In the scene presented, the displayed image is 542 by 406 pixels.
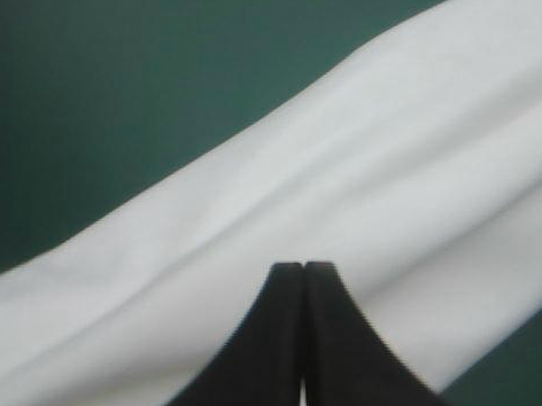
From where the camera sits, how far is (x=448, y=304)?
9.98 inches

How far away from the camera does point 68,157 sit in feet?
0.896

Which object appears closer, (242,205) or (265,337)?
(265,337)

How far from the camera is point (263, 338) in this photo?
0.088 m

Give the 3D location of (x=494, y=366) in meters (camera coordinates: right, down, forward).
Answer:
(0.100, 0.073, 0.259)

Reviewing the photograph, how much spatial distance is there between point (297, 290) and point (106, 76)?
0.210m

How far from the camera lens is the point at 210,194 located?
263 mm

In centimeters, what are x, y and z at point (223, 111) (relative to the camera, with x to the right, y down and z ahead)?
(-2.3, -4.5, 27.6)

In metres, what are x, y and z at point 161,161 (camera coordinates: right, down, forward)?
(-0.052, -0.020, 0.273)

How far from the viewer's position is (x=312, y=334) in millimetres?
91

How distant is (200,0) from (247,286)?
0.473 feet

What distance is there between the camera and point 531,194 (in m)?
0.258

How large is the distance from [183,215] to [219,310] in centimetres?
4.6

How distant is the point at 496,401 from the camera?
259 mm

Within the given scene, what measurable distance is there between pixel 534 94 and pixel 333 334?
216 mm

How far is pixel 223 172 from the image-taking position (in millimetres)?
266

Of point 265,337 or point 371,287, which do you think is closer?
point 265,337

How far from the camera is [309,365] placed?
0.320 feet

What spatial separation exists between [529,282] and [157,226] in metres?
0.170

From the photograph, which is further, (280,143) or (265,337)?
(280,143)

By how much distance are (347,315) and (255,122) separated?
191 mm
